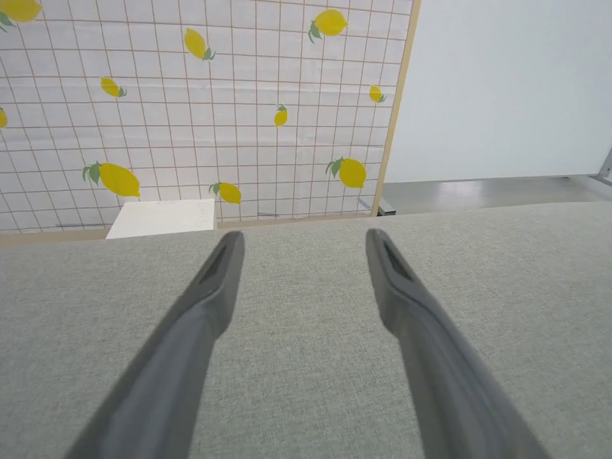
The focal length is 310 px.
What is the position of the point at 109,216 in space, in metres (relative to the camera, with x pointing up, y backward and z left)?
(0.033, -0.756, 0.494)

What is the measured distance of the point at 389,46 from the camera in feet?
2.289

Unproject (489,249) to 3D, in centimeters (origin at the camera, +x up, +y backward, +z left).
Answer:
(-2.0, -31.1, -18.0)

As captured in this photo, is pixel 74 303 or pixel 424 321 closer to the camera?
pixel 424 321

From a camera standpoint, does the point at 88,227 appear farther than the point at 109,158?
Yes

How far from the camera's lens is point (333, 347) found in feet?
0.646

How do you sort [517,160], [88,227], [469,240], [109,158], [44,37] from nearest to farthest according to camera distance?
[469,240], [44,37], [109,158], [88,227], [517,160]

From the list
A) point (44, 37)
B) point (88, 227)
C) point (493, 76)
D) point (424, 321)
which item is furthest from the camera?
point (493, 76)

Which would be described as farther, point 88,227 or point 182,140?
point 88,227

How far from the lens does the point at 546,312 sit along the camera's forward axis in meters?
0.237

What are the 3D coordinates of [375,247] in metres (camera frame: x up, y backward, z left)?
(-0.005, -0.100, -0.022)

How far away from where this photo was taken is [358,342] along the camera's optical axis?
202 mm

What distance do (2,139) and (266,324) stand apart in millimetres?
771

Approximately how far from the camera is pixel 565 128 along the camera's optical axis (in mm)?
1188

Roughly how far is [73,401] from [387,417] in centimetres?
16.5

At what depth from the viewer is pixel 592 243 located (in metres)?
0.339

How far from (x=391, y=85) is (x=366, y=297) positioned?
0.673 m

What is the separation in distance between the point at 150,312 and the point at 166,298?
1.5 cm

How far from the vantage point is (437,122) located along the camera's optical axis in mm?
1035

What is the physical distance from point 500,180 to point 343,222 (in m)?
1.272

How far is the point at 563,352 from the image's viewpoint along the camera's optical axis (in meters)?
0.206

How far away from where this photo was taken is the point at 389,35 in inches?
26.92

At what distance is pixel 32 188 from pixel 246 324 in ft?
2.525
